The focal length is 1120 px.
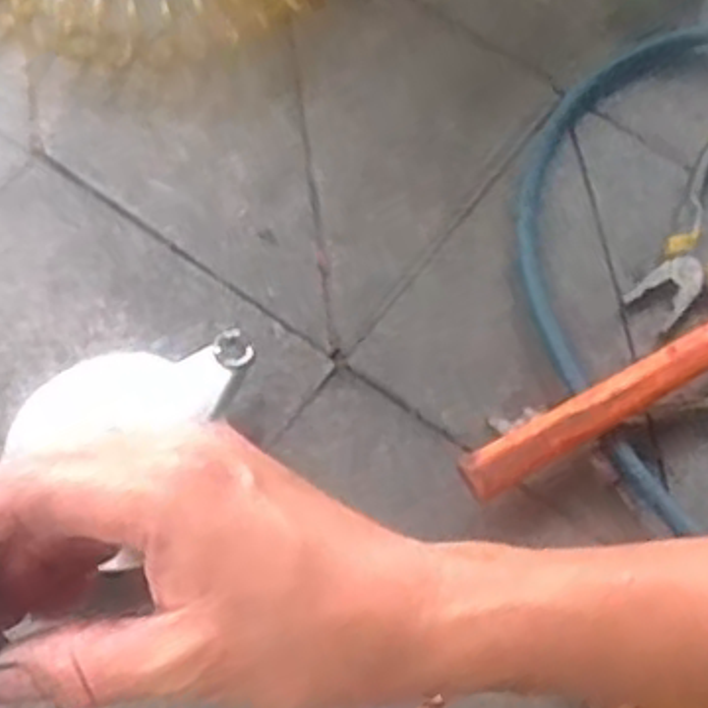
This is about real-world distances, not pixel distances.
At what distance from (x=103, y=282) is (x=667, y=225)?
0.42 meters

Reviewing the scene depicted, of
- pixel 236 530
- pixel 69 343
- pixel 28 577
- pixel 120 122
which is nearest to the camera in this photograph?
pixel 236 530

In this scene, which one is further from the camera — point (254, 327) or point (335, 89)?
point (335, 89)

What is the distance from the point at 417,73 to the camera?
35.72 inches

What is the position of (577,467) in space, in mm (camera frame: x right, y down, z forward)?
(152, 77, 751)

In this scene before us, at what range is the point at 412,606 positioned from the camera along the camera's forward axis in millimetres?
302

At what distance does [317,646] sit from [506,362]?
0.52 m

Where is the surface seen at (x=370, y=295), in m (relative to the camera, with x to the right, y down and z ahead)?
(0.013, -0.043, 0.824)

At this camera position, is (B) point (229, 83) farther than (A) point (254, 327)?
Yes

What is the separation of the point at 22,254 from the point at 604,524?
461 millimetres

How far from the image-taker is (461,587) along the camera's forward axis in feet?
1.01

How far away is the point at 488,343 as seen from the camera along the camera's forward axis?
2.636ft

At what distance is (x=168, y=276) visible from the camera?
2.717ft

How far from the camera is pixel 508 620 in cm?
30.7

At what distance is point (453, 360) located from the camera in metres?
0.80

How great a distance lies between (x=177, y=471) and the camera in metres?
0.30

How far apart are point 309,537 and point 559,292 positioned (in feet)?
1.81

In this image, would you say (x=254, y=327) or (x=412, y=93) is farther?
(x=412, y=93)

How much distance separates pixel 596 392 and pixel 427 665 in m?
0.46

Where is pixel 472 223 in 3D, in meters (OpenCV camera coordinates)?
(0.090, -0.099, 0.840)

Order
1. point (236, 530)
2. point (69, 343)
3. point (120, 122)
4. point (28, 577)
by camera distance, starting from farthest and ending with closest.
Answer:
point (120, 122) > point (69, 343) > point (28, 577) > point (236, 530)

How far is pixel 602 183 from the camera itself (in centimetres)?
86.9

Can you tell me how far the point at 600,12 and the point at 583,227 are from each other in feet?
0.62
